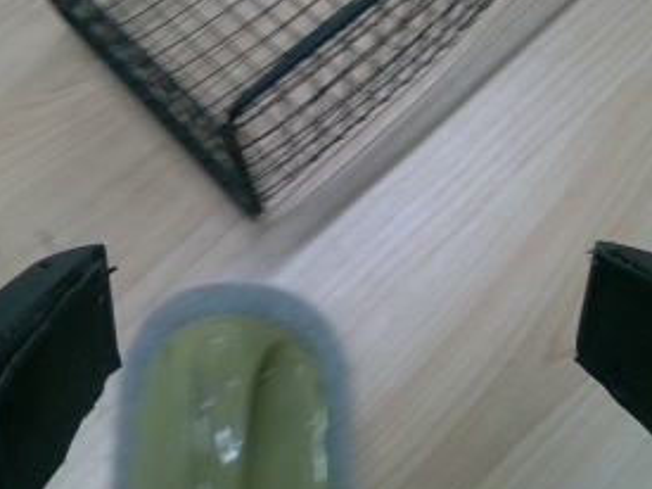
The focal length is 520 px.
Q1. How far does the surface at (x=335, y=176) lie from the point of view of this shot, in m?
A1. 0.217 m.

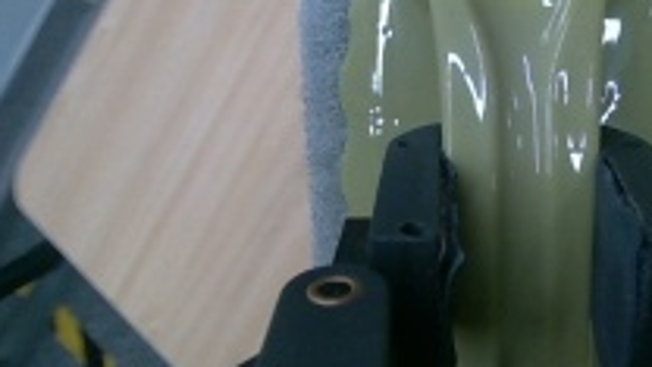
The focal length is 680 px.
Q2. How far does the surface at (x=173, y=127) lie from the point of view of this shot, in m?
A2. 0.430 m.

